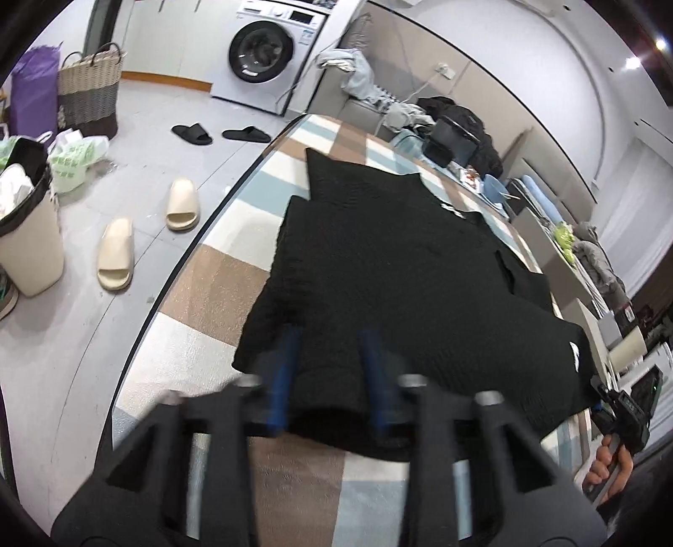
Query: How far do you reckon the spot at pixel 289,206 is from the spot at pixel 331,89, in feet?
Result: 5.7
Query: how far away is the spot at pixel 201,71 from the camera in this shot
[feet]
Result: 5.5
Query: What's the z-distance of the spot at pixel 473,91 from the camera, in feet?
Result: 6.9
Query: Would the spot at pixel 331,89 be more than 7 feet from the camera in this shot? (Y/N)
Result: N
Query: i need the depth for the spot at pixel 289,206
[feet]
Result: 0.7
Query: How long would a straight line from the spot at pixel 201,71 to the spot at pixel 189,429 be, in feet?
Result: 9.0
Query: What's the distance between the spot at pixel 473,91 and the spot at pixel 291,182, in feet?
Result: 10.4
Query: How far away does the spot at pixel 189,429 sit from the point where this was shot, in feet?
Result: 0.2
